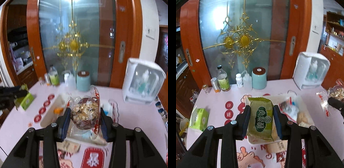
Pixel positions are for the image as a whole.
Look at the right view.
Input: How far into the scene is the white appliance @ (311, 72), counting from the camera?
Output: I'd say 49.2 centimeters.
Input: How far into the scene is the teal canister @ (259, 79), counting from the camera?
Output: I'd say 52.0 centimeters.
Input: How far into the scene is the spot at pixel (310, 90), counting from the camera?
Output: I'd say 58.7 centimeters.
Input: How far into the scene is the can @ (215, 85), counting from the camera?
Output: I'd say 49.7 centimeters.
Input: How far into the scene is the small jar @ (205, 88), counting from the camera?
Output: I'd say 49.9 centimeters.
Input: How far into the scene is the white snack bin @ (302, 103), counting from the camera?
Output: I'd say 38.8 centimeters.
